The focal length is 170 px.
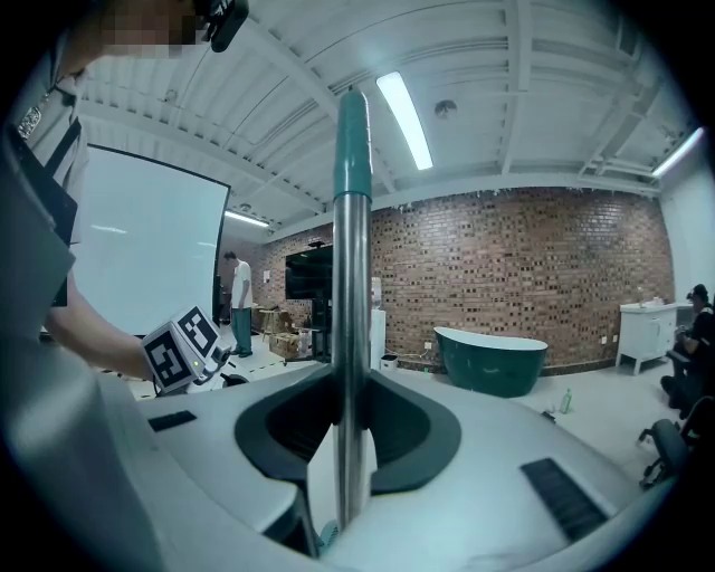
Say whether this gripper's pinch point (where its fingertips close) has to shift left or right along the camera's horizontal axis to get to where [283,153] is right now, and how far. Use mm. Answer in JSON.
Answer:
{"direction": "left", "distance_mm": 890}

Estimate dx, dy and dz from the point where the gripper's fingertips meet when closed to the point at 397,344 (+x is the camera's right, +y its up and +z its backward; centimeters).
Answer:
(63.3, -79.8, -213.3)

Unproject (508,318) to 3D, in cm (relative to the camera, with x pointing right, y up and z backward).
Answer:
(182.7, -41.2, -153.5)

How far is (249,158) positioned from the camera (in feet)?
5.830

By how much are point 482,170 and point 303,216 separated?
11.004 ft

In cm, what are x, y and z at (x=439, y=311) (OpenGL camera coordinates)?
(110.5, -34.8, -198.5)

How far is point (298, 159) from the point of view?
183.9 cm

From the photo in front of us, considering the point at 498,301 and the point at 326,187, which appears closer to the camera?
the point at 498,301

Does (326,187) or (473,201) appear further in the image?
(326,187)

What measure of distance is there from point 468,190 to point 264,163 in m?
2.824

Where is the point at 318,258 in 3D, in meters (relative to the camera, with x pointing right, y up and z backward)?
(-0.438, 0.330, -2.187)

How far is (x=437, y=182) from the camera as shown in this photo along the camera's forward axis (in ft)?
6.788

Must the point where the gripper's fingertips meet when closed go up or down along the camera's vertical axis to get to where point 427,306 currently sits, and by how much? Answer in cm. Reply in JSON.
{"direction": "down", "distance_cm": 24.4}

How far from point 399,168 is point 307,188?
1526 millimetres

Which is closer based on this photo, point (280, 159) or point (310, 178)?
point (280, 159)

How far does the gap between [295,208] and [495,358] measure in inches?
154.90

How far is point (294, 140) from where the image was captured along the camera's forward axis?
62.92 inches

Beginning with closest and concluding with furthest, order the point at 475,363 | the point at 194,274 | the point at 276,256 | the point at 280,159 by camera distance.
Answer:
the point at 194,274 → the point at 475,363 → the point at 280,159 → the point at 276,256

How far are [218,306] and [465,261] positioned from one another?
94.78 inches

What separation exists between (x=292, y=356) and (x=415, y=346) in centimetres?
187.2

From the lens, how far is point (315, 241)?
2291 mm

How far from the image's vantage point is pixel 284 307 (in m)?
3.601

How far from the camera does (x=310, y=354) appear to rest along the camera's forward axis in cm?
250.6

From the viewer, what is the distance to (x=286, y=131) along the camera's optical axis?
4.774 ft

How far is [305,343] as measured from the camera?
2.580m

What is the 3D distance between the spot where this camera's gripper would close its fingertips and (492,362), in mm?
1749

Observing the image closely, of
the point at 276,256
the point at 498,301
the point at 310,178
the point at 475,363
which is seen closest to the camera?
the point at 475,363
